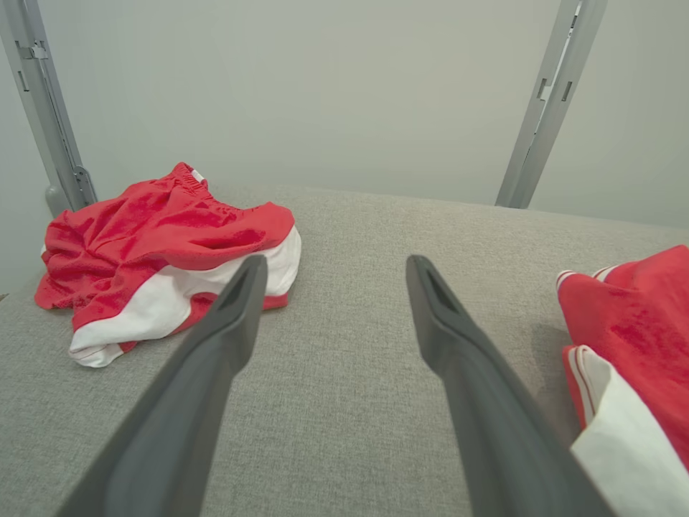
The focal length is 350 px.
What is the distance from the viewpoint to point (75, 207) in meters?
0.722

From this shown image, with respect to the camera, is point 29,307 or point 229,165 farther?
point 229,165

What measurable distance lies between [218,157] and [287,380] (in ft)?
2.134

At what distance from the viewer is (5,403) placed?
0.191 meters

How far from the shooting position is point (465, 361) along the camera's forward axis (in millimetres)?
74

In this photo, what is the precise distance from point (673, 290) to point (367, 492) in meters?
0.209

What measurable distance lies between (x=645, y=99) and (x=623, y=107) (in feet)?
0.127

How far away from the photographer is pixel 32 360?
0.216 meters

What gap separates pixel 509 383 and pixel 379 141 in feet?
2.286

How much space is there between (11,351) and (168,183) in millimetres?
207

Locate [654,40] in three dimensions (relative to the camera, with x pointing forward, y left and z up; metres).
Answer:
(0.595, -0.534, 0.375)

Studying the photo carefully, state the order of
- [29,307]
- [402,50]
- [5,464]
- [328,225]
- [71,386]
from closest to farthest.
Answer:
1. [5,464]
2. [71,386]
3. [29,307]
4. [328,225]
5. [402,50]

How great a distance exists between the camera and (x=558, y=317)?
0.930ft

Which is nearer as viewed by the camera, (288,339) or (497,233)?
(288,339)

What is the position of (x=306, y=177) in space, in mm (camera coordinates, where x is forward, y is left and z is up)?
(762, 84, 178)

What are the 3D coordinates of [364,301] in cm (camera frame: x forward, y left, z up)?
(28.0, -1.6, -3.4)

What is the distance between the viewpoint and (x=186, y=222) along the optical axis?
0.305 meters

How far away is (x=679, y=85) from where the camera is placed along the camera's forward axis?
0.630 metres

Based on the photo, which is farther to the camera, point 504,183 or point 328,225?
point 504,183

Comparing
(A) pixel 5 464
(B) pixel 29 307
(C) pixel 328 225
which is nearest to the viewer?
(A) pixel 5 464

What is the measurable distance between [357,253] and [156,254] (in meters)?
0.174

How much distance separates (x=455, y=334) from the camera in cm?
8.0

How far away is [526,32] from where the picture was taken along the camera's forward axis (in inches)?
23.64
